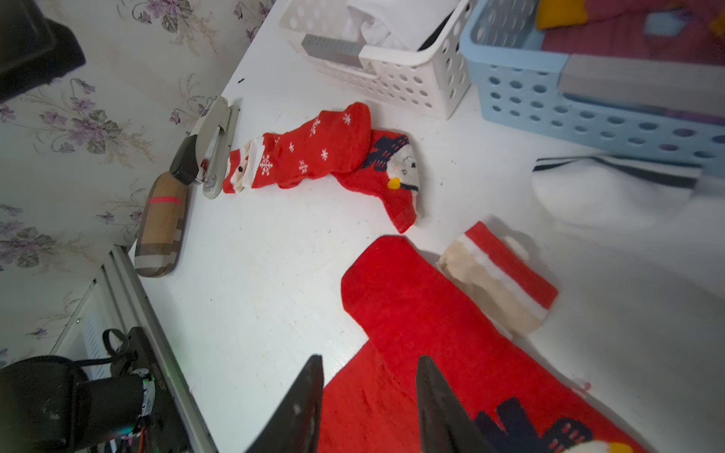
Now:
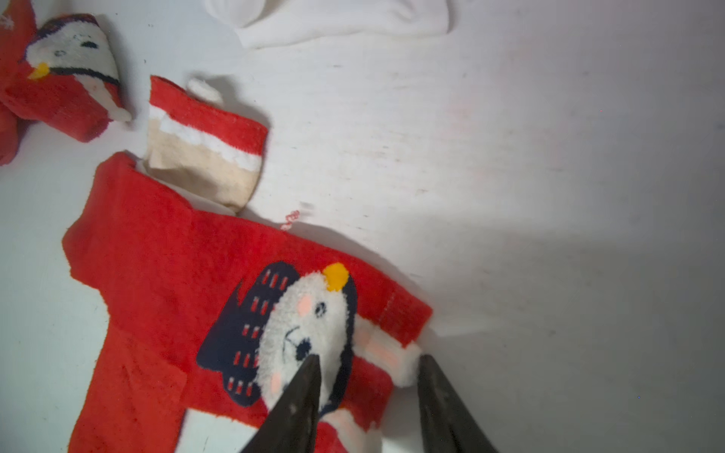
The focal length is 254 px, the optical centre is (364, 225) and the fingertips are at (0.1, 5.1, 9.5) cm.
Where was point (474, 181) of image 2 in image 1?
out of view
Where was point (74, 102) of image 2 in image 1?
[407, 209]
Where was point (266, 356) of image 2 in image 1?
out of view
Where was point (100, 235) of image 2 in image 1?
[380, 295]
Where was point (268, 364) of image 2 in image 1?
out of view
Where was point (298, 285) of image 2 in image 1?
[588, 444]
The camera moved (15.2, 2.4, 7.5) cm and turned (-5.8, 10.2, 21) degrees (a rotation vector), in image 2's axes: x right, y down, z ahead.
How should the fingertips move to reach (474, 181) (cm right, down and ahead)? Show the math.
In image 1: out of view, so can't triangulate
Depth by eye ≈ 9.3 cm
Right of the camera = (x - centre x) * depth / focal length = (474 - 364) * 9.3 / 254 = 4.0 cm
Down from the camera = (y - centre y) * depth / focal length = (181 - 225) * 9.3 / 254 = -1.6 cm
From the fingertips = (right, down, depth) - fingertips = (4.0, -1.6, 9.3) - (0.1, 5.1, 9.5) = (3.9, -6.7, -0.2) cm
Between the fingers? no
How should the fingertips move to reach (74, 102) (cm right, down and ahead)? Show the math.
In image 1: (407, 209)
Lens distortion: small
Corrected for the turn = (407, 209) rotated by (5.8, -10.2, -21) degrees = (349, 178)
Disparity in x = 349 - 74 = 275 px
Pixels from centre = 349 - 364 = -15 px
Depth = (focal length * move right - pixels from centre * move ahead) / disparity = (254 * 15.2 - (-15) * 7.5) / 275 = (3860.8 - (-112.5)) / 275 = 3973.3 / 275 = 14.4 cm
Right of the camera ≈ -16.5 cm
Down from the camera ≈ -6.5 cm
From the fingertips = (right, down, depth) - fingertips = (-16.5, -6.5, 14.4) - (0.1, 5.1, 9.5) = (-16.6, -11.6, 4.9) cm
Between the fingers? no
